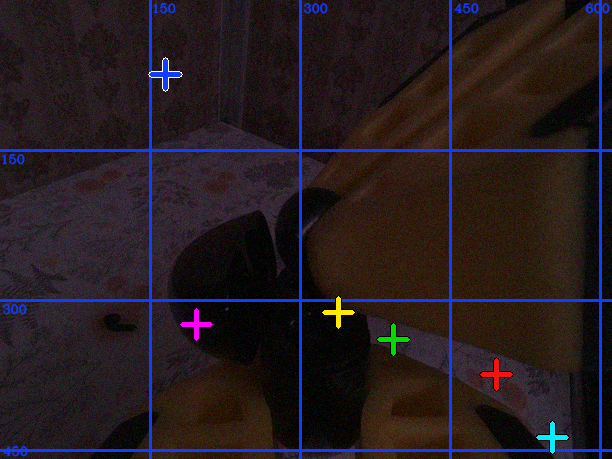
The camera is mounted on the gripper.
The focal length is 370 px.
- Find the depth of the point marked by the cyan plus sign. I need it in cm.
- 35.2cm
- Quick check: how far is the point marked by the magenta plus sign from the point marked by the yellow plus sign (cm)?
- 2.6cm
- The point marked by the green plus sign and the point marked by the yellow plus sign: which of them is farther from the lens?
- The point marked by the green plus sign
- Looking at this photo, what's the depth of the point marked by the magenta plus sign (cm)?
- 6.5cm
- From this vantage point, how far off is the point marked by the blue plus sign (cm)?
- 67.4cm
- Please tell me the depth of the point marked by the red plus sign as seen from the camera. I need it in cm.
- 39.9cm
